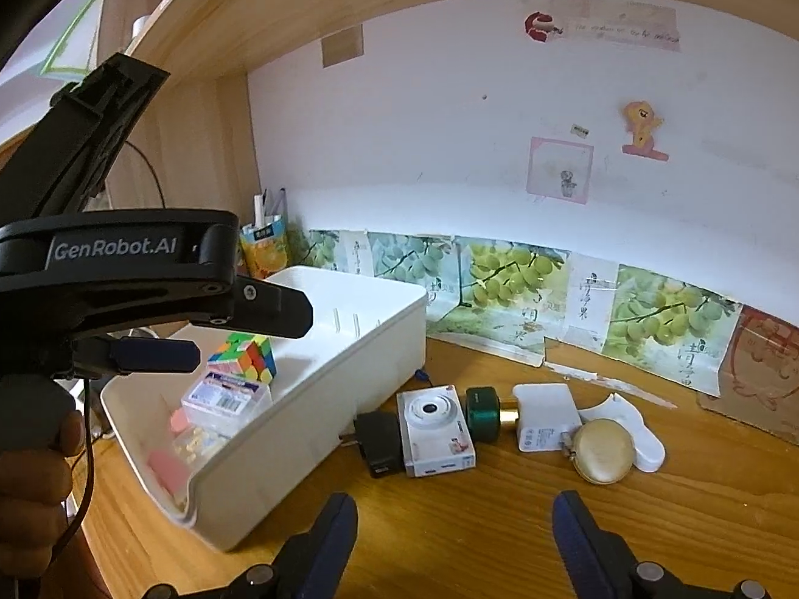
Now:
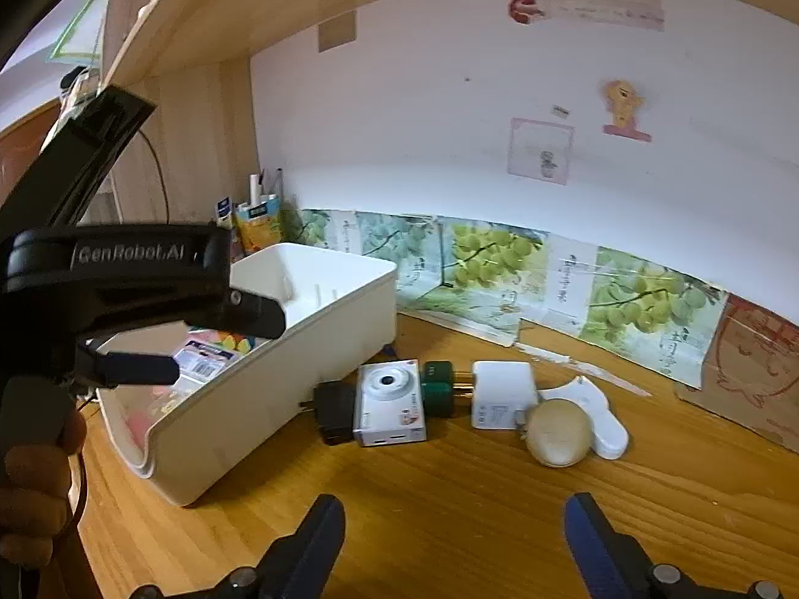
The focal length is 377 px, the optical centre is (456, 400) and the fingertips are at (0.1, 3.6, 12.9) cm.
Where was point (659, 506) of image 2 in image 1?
[696, 512]
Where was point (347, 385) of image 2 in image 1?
[389, 415]
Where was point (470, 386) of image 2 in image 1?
[515, 410]
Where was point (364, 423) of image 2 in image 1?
[413, 455]
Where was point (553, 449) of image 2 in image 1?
[599, 468]
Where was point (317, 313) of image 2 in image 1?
[356, 344]
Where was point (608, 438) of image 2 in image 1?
[647, 453]
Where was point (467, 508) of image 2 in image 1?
[525, 532]
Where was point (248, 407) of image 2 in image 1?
[289, 444]
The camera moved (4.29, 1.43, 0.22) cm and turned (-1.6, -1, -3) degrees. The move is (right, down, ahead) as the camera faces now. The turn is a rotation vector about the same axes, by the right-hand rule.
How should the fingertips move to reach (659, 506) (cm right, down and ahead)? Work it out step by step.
In image 1: (696, 512)
Lens distortion: too large to triangulate
Depth by eye ≈ 25.1 cm
Right of the camera ≈ 15.7 cm
Down from the camera ≈ 8.2 cm
From the fingertips = (right, down, depth) - fingertips = (15.7, 8.2, 25.1) - (0.1, 3.6, 12.9) = (15.6, 4.6, 12.2) cm
Between the fingers? no
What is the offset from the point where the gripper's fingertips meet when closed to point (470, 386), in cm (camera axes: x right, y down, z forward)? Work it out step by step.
In image 1: (515, 410)
Lens distortion: small
Without the rotation = (515, 410) rotated by (1.6, 1, 3) degrees = (521, 403)
Parallax in x = 521 - 470 = 51 px
Pixels from centre = 521 - 456 = 65 px
Depth = (focal length * move right - pixels from centre * move ahead) / parallax = (377 * 4.29 - 65 * 0.22) / 51 = (1617.33 - 14.3) / 51 = 1603.03 / 51 = 31.4 cm
Right of the camera = (x - centre x) * depth / focal length = (470 - 456) * 31.4 / 377 = 1.2 cm
Down from the camera = (y - centre y) * depth / focal length = (386 - 400) * 31.4 / 377 = -1.2 cm
From the fingertips = (right, down, depth) - fingertips = (1.2, -1.2, 31.4) - (0.1, 3.6, 12.9) = (1.1, -4.8, 18.5) cm
Between the fingers? no
